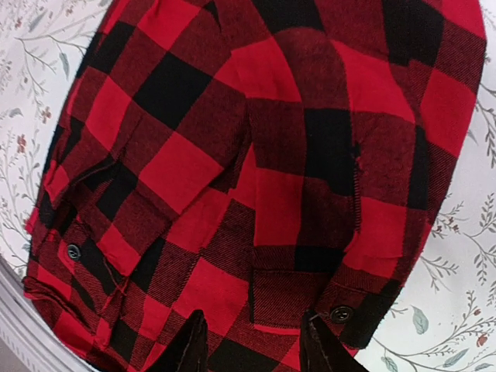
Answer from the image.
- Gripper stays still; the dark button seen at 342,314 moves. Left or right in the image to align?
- Left.
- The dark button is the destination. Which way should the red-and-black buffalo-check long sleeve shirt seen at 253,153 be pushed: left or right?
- Right.
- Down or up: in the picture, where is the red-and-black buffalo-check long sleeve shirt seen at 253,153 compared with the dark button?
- Up.
